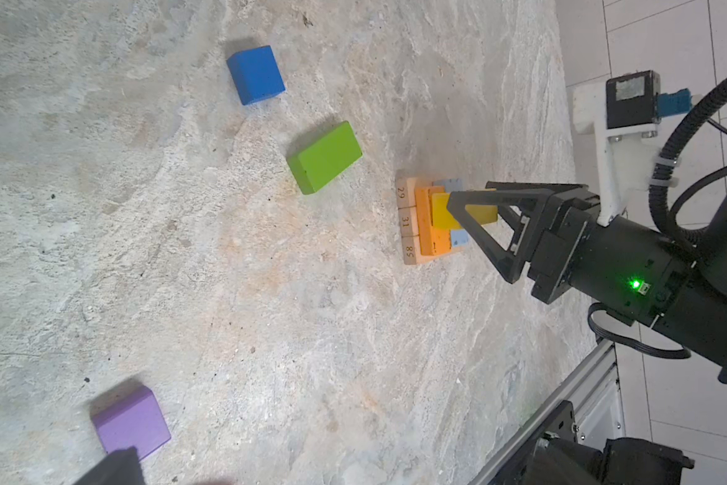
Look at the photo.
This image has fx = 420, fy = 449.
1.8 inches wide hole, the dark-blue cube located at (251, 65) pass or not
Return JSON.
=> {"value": true}
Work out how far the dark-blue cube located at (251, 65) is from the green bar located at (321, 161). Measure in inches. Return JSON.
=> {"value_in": 3.2}
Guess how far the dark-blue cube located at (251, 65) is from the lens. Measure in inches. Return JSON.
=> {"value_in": 11.0}
